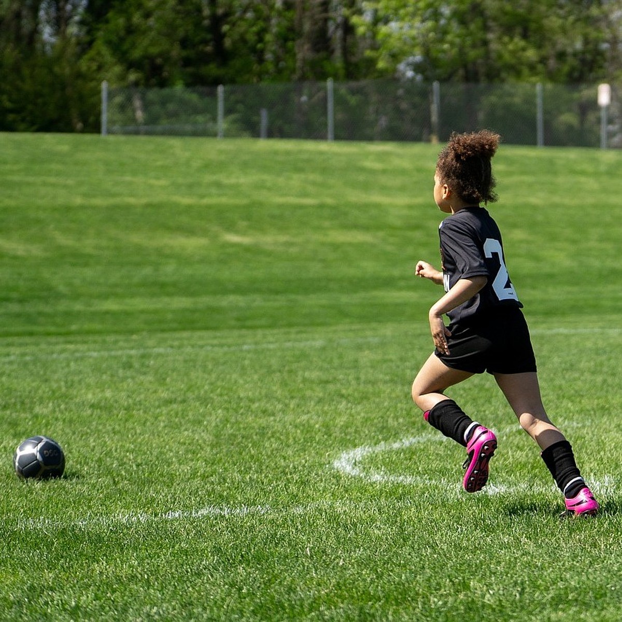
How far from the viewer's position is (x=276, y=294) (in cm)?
3841

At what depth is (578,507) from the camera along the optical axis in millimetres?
9391

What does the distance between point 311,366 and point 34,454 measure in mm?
10025

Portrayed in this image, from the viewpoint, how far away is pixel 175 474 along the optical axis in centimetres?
1232

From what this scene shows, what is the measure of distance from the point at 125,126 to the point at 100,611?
60.8 metres

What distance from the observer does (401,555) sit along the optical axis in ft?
27.5

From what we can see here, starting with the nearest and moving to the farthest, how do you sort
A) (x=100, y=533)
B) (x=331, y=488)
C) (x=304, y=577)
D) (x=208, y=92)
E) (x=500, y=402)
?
(x=304, y=577) < (x=100, y=533) < (x=331, y=488) < (x=500, y=402) < (x=208, y=92)

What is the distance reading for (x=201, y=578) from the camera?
26.1 feet

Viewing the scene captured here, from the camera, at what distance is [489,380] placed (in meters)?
20.4

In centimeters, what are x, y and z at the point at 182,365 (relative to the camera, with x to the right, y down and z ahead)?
(-151, 64, 2253)

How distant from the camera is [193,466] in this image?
1273cm

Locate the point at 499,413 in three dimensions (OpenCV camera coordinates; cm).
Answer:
(162, 89, 1644)

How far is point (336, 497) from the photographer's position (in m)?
10.9

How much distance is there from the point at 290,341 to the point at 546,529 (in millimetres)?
18206

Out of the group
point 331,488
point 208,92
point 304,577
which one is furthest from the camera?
point 208,92

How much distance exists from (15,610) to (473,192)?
366 centimetres

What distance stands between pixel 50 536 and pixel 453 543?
2079 millimetres

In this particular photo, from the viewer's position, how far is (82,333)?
103 feet

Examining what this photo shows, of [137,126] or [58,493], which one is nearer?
[58,493]

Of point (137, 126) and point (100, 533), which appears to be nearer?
point (100, 533)

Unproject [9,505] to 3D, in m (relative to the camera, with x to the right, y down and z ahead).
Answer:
(-1.72, 1.11, 10.87)

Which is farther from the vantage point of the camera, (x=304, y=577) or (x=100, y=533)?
(x=100, y=533)

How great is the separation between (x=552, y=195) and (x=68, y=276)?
23.2 metres
